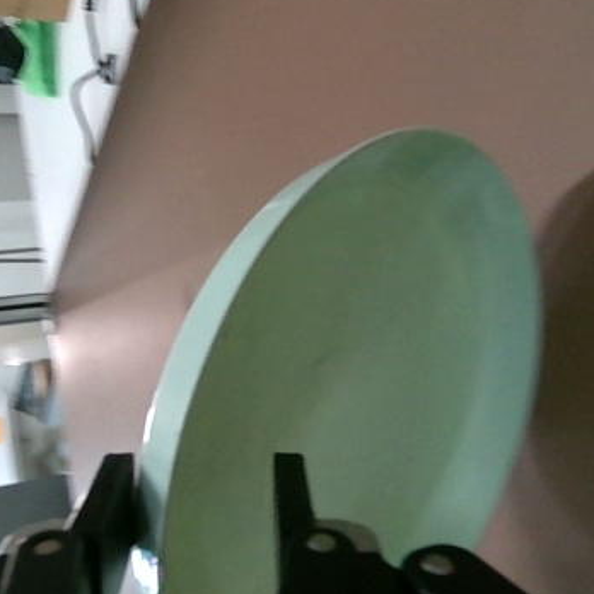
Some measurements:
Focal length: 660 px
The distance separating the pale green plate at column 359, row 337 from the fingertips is 7 cm.
